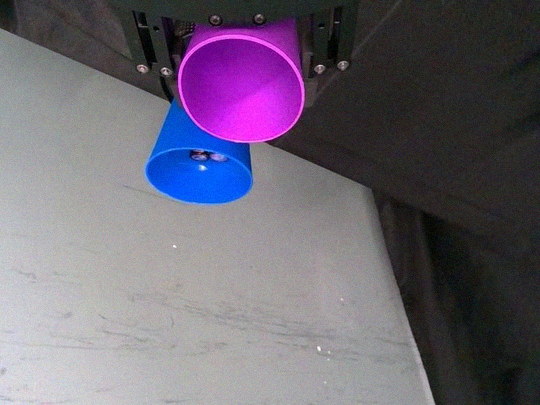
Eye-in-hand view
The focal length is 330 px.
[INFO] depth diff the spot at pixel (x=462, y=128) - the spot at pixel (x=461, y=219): -18.9 centimeters
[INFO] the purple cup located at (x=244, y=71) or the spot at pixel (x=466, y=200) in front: the purple cup located at (x=244, y=71)
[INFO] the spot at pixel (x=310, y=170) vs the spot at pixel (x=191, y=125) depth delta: 74.2 centimeters
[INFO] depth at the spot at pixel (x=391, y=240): 85.4 centimeters
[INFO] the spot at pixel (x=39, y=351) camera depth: 40.9 centimeters
